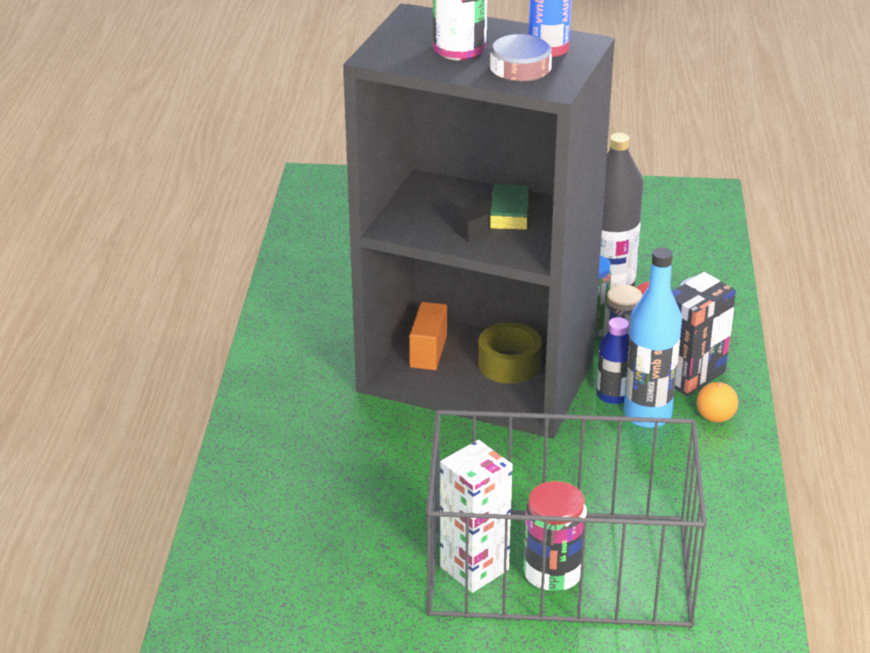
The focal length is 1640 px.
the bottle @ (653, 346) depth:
2.5 metres.
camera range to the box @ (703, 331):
2.6 metres.
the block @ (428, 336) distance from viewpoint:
2.6 metres.
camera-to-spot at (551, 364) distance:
2.5 metres.
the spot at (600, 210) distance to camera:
2.5 metres.
